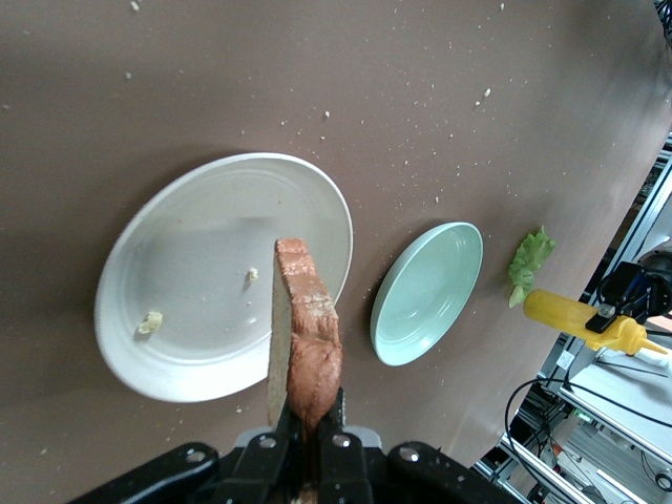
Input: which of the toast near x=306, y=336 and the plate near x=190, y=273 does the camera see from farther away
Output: the plate
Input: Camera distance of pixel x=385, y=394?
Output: 624 millimeters
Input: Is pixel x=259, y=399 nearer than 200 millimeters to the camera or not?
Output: no
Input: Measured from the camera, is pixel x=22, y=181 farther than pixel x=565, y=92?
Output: no
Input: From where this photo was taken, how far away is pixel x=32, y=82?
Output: 190 millimeters
